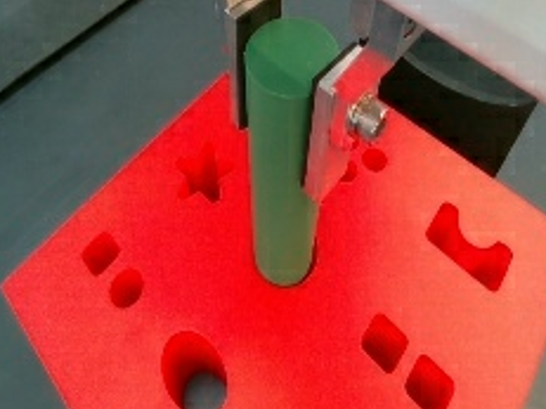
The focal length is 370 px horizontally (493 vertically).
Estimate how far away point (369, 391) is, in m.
0.171
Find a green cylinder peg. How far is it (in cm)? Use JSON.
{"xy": [277, 147], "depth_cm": 13.0}
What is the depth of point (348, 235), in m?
0.207
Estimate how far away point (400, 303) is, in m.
0.189
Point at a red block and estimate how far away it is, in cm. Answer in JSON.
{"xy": [133, 325], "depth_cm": 18.8}
